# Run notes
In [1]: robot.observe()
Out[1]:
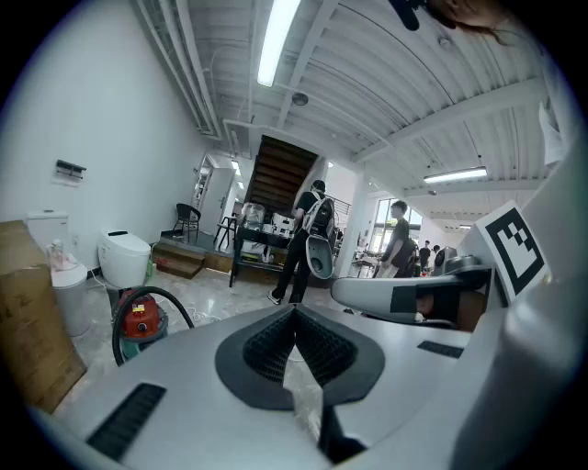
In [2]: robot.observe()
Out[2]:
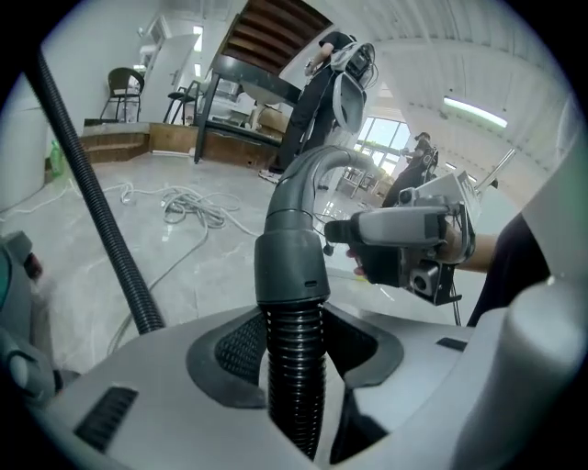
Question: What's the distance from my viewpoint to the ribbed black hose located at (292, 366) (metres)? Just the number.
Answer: 0.06

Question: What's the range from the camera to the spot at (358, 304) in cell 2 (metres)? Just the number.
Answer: 0.33

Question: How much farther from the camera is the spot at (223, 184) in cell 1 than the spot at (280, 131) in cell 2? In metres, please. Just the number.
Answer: 2.03

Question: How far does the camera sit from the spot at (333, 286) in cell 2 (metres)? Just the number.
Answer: 0.35

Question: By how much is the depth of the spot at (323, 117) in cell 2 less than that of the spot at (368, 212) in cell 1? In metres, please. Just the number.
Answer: 4.10

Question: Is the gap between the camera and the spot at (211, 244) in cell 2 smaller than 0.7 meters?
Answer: yes

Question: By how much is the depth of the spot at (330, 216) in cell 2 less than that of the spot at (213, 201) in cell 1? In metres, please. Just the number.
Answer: 2.72

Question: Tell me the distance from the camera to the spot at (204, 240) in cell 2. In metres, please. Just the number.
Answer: 0.32

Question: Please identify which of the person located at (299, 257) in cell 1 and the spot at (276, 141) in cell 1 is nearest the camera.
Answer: person located at (299, 257) in cell 1

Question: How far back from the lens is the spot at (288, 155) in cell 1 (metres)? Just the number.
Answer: 2.91

